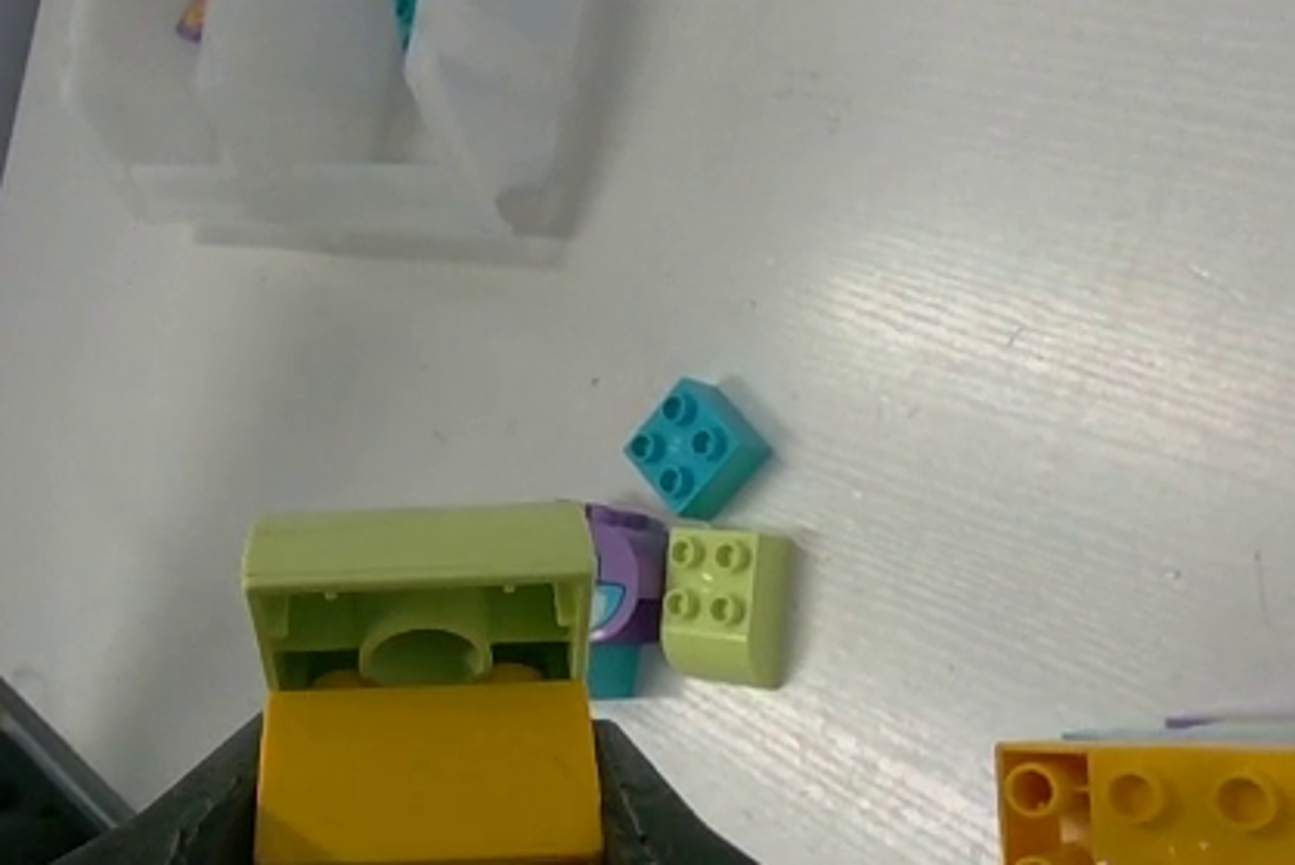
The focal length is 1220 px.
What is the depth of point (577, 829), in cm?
11.6
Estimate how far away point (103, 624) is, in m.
0.64
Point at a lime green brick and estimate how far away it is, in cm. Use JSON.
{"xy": [463, 590], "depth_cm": 12.1}
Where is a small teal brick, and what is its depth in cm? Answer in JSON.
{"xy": [695, 451], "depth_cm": 37.0}
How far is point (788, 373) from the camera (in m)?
0.37
